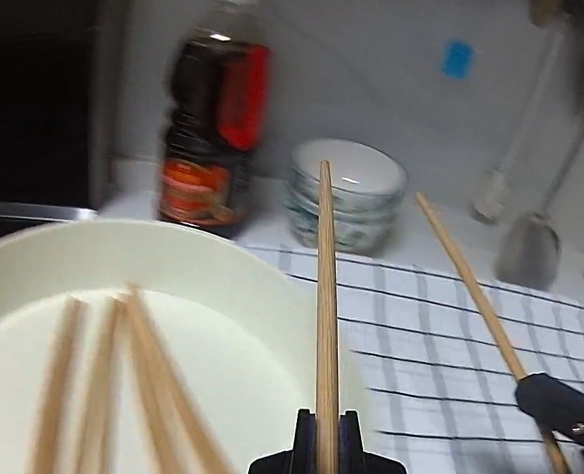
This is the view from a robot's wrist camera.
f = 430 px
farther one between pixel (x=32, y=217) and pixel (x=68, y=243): Pixel (x=32, y=217)
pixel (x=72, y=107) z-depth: 379mm
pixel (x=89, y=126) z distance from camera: 392mm
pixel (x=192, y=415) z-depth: 236mm
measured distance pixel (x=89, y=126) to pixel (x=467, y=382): 435mm
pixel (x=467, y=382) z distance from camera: 343mm
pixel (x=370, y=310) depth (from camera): 395mm
